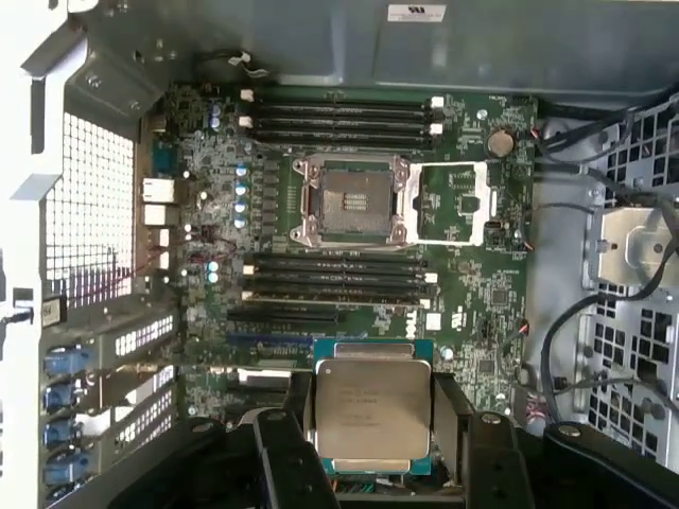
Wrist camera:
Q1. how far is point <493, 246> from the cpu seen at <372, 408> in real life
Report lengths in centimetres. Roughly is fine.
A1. 23

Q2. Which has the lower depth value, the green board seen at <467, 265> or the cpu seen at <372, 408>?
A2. cpu

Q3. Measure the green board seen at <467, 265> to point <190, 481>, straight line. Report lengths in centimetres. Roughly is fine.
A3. 29

